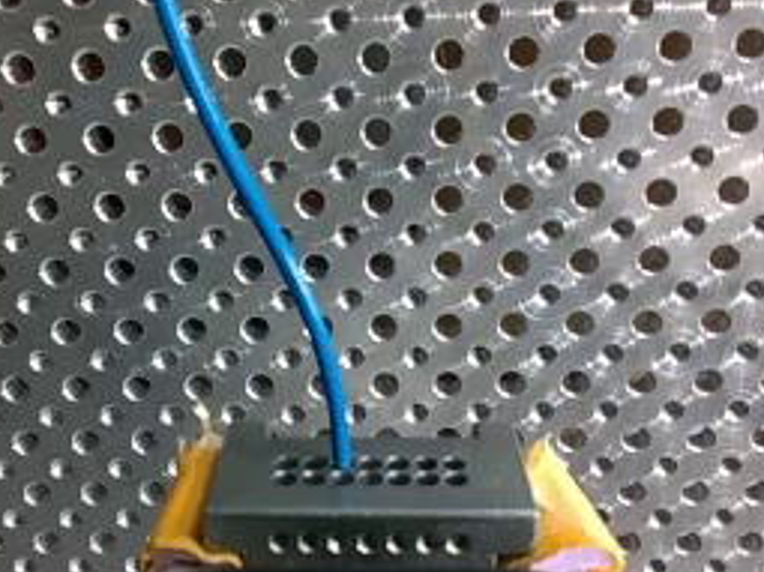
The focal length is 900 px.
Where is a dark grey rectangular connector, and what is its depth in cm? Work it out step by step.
Pixel: (429, 504)
Edge pixels: (211, 495), (531, 495)
Apparent size = 531 - 211 = 320 px
True size: about 4.3 cm
Depth = focal length * true size / apparent size = 900 * 4.3 / 320 = 12.1 cm
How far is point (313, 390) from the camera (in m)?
0.291
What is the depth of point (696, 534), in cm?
30.4
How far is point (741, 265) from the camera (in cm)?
26.6
